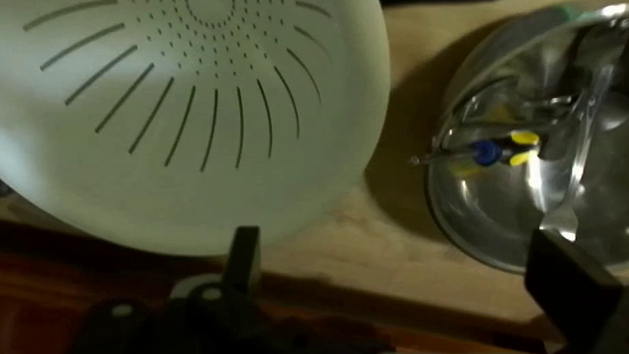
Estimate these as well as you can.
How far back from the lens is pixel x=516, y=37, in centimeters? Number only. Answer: 32.5
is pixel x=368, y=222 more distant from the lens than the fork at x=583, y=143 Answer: Yep.
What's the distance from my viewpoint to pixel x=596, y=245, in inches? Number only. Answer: 16.0
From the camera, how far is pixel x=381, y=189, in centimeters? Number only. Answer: 48.9
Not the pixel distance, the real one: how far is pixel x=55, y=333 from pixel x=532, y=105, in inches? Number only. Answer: 18.8
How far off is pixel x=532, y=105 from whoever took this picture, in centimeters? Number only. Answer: 40.4
